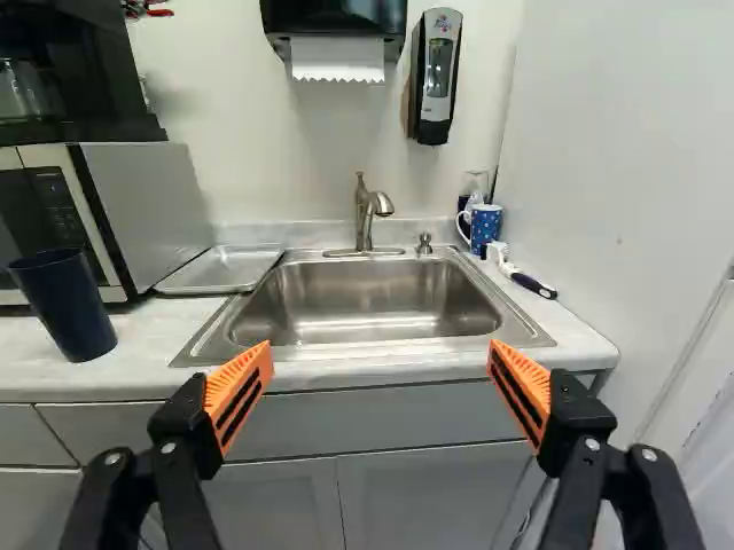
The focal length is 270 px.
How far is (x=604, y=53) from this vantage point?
0.453 meters

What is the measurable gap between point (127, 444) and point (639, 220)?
88.7cm

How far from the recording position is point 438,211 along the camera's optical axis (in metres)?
0.949

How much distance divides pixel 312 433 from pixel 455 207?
31.78 inches

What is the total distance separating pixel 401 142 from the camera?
0.845 m

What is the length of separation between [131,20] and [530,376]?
1037 mm

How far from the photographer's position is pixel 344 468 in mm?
493

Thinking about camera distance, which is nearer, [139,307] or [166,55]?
[139,307]

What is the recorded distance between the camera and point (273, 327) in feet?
2.347

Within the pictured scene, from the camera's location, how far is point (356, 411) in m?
0.450

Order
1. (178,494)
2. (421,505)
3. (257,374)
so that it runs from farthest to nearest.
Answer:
(421,505) > (257,374) > (178,494)

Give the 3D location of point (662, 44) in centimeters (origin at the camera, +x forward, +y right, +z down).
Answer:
(35.5, 39.6, -34.1)

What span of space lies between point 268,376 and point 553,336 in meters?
0.484

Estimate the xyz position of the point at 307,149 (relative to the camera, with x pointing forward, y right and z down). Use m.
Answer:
(0.835, -0.214, -0.424)

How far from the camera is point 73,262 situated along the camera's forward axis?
0.390 meters

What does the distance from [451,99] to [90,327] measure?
91.6 centimetres

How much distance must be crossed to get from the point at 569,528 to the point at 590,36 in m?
0.747

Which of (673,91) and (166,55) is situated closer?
(673,91)

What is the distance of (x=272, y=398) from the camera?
1.408ft

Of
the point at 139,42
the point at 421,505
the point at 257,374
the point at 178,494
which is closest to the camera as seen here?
the point at 178,494

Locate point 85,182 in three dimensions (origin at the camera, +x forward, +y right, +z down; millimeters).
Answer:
(456, -501, -181)

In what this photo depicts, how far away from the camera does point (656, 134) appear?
0.377 meters
